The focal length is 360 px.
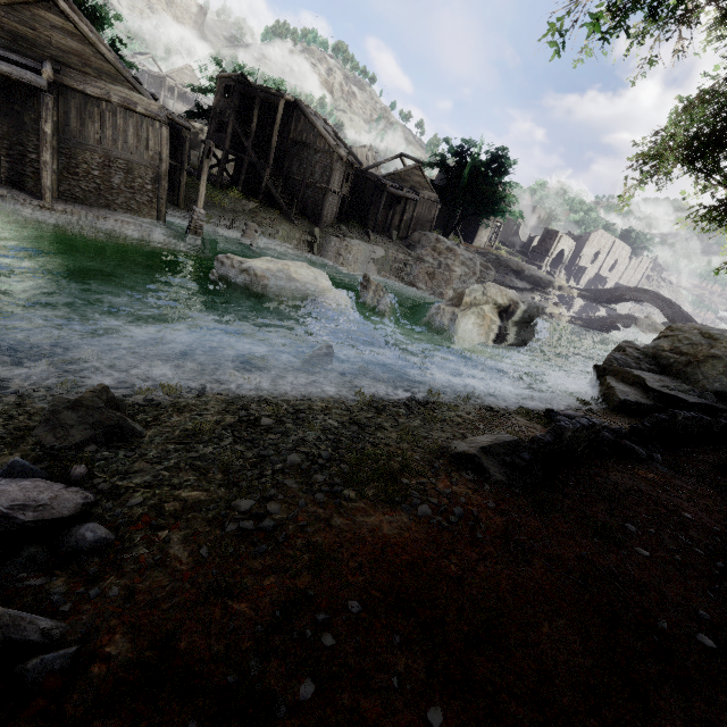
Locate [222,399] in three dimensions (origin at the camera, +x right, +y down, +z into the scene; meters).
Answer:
(-2.84, 0.72, 7.30)

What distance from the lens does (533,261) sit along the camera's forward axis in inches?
2327

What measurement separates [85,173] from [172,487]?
2236cm

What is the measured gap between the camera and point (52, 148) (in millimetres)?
17734

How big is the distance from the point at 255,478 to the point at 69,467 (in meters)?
2.08

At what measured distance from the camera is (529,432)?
8.77 metres

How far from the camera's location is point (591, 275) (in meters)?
69.9

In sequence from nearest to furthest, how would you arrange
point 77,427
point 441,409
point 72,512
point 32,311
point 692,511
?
point 72,512 → point 77,427 → point 692,511 → point 441,409 → point 32,311

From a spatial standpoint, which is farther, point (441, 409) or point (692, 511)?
point (441, 409)

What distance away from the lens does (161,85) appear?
194 ft

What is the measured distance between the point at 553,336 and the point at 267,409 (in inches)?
984

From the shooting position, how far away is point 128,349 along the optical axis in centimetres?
920

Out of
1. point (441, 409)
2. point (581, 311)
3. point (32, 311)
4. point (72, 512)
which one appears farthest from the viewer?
point (581, 311)

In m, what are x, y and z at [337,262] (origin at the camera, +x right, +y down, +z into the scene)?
(-2.06, -8.09, 29.27)

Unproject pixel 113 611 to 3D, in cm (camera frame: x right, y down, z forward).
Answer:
(-192, 190, 278)

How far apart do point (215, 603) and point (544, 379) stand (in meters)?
16.0

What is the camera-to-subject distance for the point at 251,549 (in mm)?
3604

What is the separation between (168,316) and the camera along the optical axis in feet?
40.7

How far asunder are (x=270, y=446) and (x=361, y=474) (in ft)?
5.00

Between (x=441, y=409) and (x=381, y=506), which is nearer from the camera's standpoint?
(x=381, y=506)

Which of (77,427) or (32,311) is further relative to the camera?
(32,311)

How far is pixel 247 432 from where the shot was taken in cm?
611

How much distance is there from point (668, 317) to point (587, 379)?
42.4 metres
